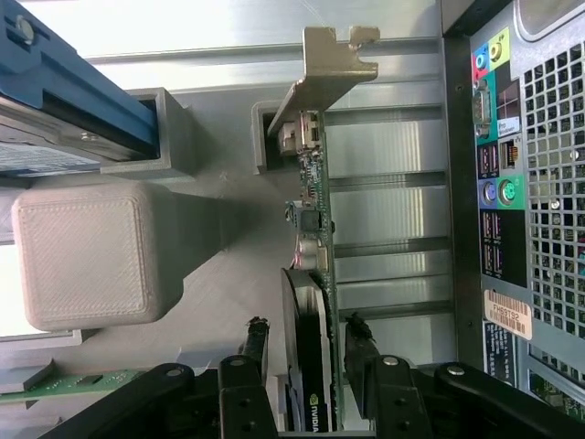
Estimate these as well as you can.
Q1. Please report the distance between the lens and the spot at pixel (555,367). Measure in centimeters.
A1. 17.7

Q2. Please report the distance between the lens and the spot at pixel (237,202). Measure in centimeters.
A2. 20.8

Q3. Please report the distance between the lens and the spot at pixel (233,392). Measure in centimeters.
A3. 8.5

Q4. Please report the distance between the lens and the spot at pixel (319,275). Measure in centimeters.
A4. 14.0

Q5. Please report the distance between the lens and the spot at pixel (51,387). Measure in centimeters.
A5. 19.0

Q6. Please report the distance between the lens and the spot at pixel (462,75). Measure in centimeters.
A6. 19.5

